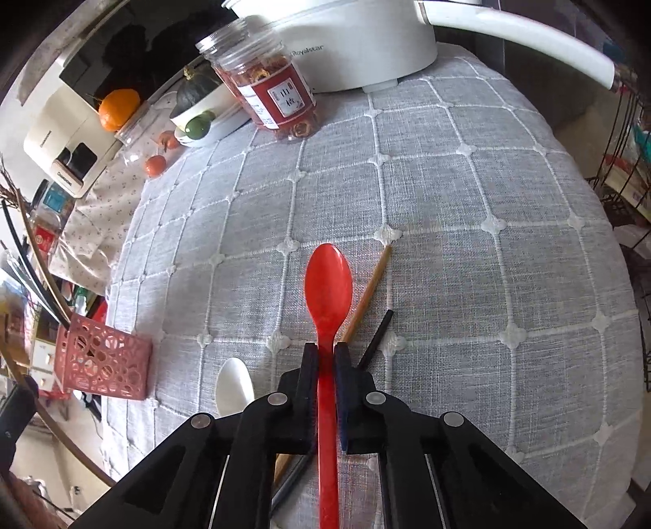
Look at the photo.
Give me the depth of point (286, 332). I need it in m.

0.16m

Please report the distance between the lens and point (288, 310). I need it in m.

0.16m

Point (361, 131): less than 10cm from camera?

no

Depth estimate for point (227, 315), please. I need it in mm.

179mm

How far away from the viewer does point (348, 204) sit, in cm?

17cm

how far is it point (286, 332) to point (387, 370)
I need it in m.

0.07m

